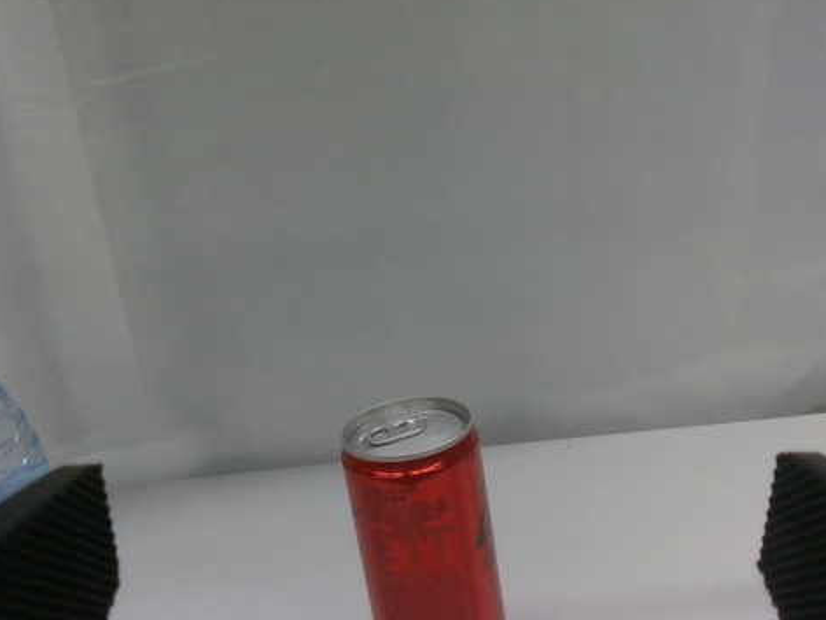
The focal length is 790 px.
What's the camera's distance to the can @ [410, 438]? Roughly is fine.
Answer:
Estimated at 305 millimetres.
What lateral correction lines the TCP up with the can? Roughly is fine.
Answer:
Approximately 7 millimetres left.
